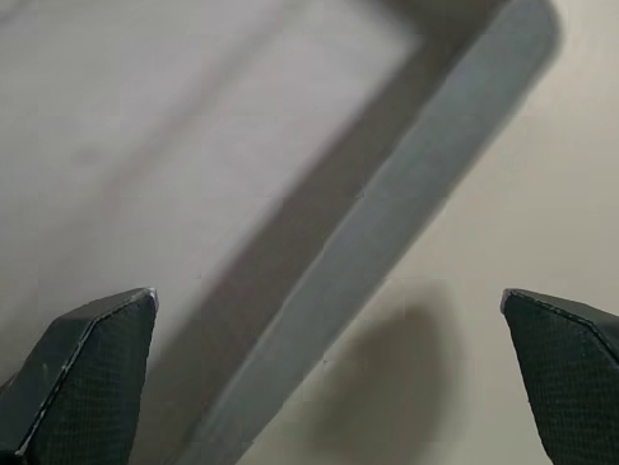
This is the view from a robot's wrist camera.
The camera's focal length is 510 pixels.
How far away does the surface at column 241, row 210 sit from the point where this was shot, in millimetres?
roughly 122 millimetres
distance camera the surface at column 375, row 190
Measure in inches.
roughly 4.2 inches
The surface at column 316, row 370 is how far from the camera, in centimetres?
roughly 11.2 centimetres
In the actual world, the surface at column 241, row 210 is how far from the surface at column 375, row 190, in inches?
roughly 1.3 inches
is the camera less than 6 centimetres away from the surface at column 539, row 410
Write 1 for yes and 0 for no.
0
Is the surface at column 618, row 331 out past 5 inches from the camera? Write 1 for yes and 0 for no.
0
